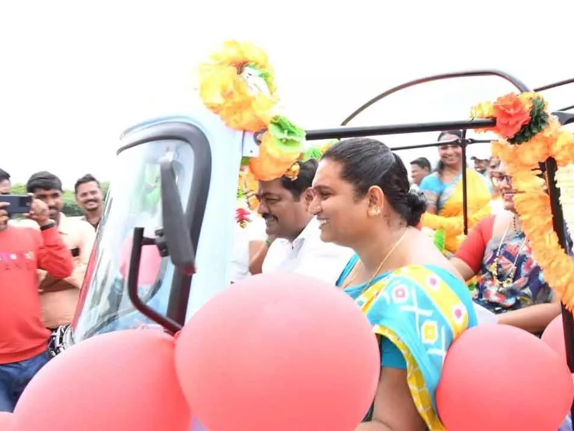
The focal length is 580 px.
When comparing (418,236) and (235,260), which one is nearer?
(418,236)

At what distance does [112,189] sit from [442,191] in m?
3.57

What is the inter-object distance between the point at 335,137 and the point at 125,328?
0.73 m

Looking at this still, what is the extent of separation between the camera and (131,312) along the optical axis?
1.53 m

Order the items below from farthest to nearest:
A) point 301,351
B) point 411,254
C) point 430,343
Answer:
1. point 411,254
2. point 430,343
3. point 301,351

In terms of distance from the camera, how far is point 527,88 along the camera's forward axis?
4.91 feet

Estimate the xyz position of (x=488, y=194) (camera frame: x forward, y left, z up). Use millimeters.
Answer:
(4512, -1592, 163)

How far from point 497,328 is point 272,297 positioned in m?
0.70

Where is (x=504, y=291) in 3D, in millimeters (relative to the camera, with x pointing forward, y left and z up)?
(2737, -1047, -366)

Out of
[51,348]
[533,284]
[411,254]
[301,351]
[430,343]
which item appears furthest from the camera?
[51,348]

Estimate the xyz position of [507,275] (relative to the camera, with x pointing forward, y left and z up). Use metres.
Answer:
(2.77, -1.07, -0.29)

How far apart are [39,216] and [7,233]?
19cm

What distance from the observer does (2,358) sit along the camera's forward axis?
332 cm

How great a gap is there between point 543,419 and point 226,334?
0.81 meters

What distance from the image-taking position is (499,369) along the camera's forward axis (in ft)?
4.28

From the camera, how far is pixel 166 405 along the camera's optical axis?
1041mm

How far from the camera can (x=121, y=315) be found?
155 centimetres

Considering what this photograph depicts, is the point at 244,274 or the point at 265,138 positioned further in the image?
the point at 244,274

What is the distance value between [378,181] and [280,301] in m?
0.89

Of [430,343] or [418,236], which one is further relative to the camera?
[418,236]

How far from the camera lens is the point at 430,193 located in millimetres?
4932

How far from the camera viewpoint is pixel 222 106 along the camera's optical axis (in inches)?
56.6

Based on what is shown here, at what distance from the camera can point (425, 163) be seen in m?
6.89
